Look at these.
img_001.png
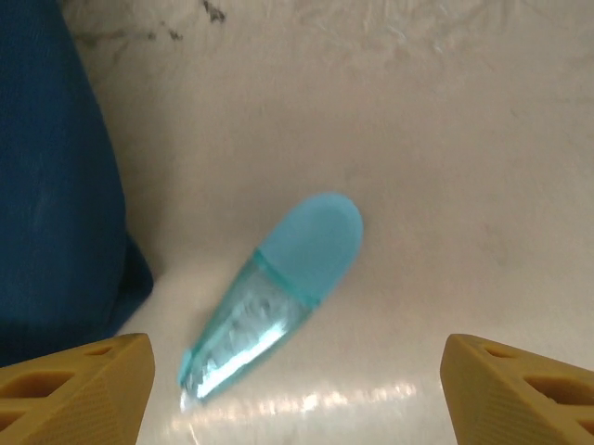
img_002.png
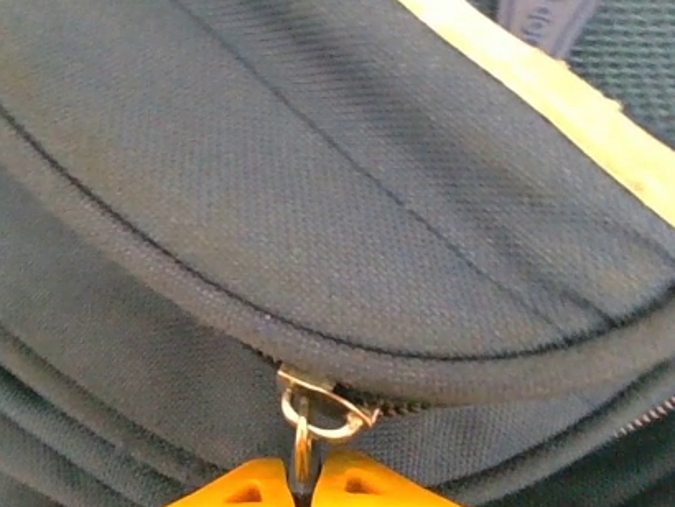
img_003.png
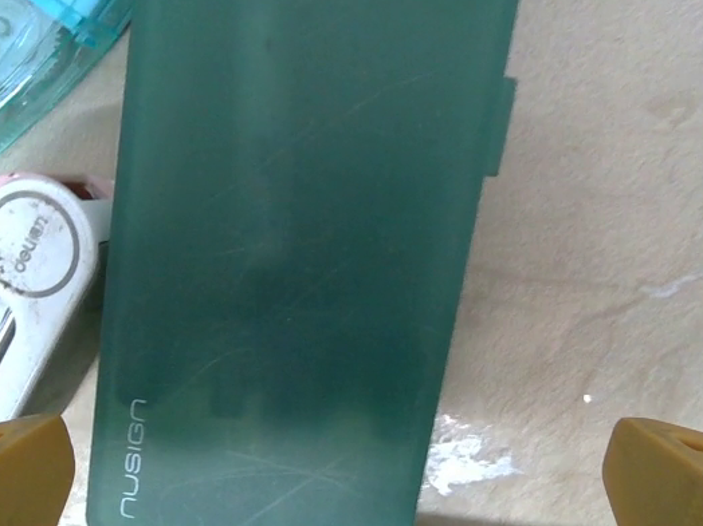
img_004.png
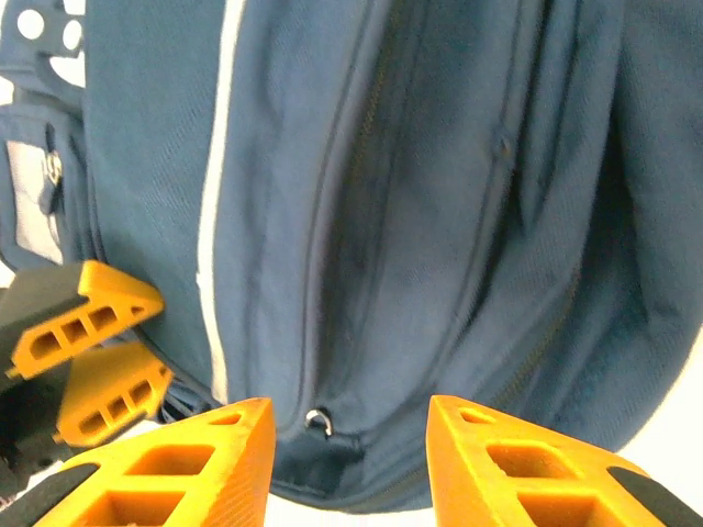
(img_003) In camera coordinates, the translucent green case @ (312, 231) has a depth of 10.0 centimeters.
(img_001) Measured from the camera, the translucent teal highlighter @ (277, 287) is 11.9 centimeters away.
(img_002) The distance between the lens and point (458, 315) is 9.4 centimeters.
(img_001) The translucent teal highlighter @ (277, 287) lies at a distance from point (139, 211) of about 6.3 centimeters.
